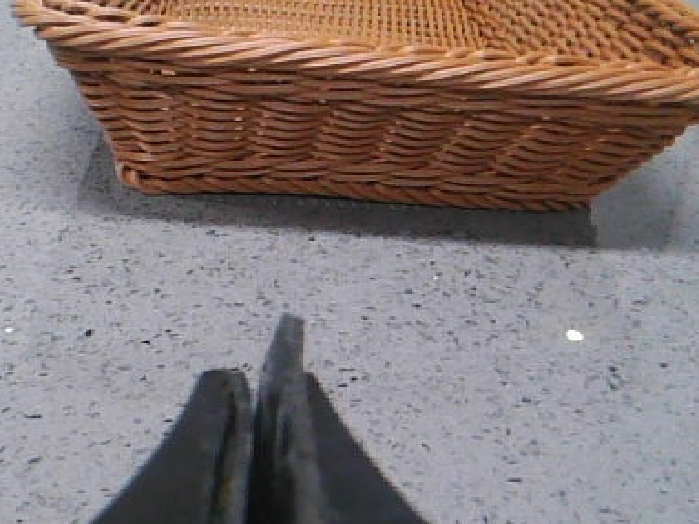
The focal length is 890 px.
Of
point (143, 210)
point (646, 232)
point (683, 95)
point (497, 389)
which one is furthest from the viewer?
point (646, 232)

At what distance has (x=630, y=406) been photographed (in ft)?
0.794

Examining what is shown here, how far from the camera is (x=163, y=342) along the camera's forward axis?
237mm

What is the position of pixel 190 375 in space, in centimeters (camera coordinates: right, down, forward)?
(-4.1, 2.9, 22.7)

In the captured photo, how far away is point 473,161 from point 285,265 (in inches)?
2.89

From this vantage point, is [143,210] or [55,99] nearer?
[143,210]

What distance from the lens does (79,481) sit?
0.627 feet

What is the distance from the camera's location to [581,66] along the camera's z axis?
0.889 feet

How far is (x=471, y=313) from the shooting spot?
27.0 centimetres

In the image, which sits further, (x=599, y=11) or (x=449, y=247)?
(x=599, y=11)

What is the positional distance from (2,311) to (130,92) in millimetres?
77

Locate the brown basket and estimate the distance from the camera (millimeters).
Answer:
(384, 108), 275 millimeters

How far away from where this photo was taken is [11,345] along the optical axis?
227 millimetres

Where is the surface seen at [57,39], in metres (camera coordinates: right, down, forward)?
(-0.084, -0.064, 0.249)

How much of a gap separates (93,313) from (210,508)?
0.174m

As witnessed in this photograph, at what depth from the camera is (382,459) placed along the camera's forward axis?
21.1cm

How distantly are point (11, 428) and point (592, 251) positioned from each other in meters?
0.199

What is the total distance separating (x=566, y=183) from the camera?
1.039 feet
